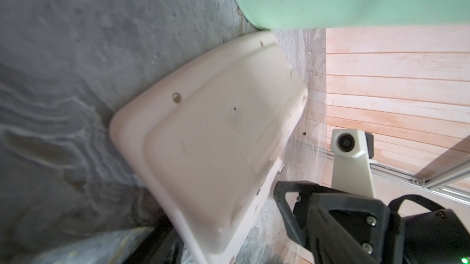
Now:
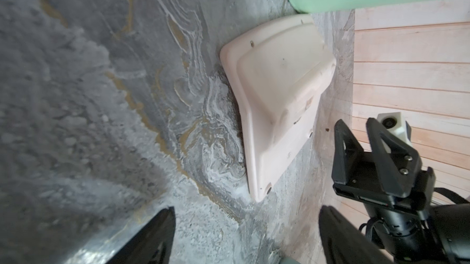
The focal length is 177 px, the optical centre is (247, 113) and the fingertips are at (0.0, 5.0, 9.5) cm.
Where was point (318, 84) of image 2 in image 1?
[286, 131]
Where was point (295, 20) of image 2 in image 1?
[251, 44]
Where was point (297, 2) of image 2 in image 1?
[258, 21]
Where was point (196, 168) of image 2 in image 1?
out of view
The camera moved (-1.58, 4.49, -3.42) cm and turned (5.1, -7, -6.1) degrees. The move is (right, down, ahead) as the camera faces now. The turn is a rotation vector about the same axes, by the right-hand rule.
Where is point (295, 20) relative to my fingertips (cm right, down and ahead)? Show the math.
In image 1: (251, 44)
Lens distortion: small
Without the rotation = (251, 44) rotated by (-5.1, 7, 6.1) degrees = (279, 63)
Disparity in y = 63 - 20 = 43 px
Pixels from centre = 63 - 113 = -50 px
Depth = (focal length * move down - pixels from centre * move ahead) / disparity = (177 * 4.49 - (-50) * (-3.42)) / 43 = (794.73 - 171) / 43 = 623.73 / 43 = 14.5 cm
Right of the camera: about 3.9 cm
Down from the camera: about -7.1 cm
Offset = (right, down, depth) - fingertips = (3.9, -7.1, 14.5) - (0.0, 5.0, 9.5) = (3.9, -12.1, 5.0) cm
If I closed now, would that point be between the fingertips? no
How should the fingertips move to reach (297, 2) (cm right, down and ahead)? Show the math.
In image 1: (258, 21)
Lens distortion: small
Without the rotation = (258, 21) rotated by (-5.1, 7, 6.1) degrees = (288, 41)
Disparity in y = 41 - 2 = 39 px
Pixels from centre = 41 - 113 = -72 px
Depth = (focal length * move down - pixels from centre * move ahead) / disparity = (177 * 4.49 - (-72) * (-3.42)) / 39 = (794.73 - 246.24) / 39 = 548.49 / 39 = 14.1 cm
Right of the camera: about 4.0 cm
Down from the camera: about -8.3 cm
Offset = (right, down, depth) - fingertips = (4.0, -8.3, 14.1) - (0.0, 5.0, 9.5) = (4.0, -13.3, 4.6) cm
If I closed now, would that point be between the fingertips? no
